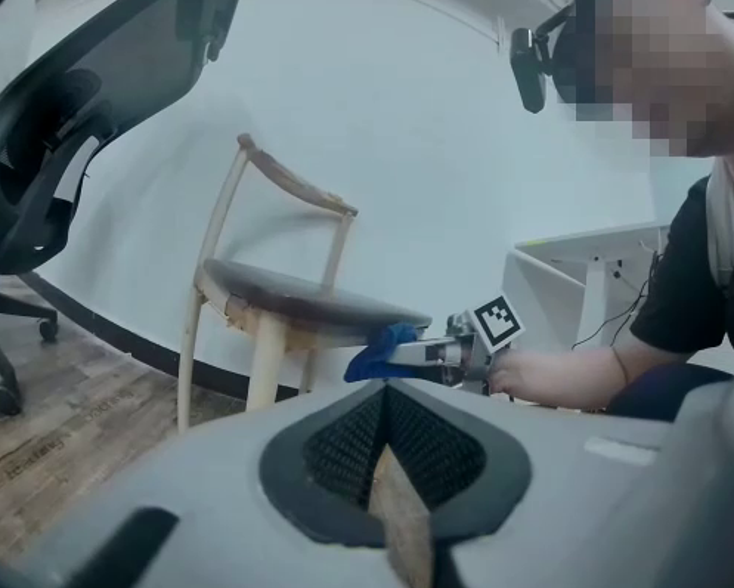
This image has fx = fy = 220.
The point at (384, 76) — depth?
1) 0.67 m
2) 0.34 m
1)
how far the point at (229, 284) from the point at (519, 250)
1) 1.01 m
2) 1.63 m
1)
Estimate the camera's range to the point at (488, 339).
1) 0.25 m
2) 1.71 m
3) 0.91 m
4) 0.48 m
1)
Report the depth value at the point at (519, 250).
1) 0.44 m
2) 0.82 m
2)
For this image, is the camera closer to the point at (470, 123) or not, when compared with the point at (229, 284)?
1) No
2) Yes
1)
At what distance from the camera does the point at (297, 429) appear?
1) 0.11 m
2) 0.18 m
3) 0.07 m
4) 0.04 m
3)
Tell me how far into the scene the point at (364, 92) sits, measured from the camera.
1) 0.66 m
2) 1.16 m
1)
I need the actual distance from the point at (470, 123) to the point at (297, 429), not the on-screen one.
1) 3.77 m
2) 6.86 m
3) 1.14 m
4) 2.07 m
3)
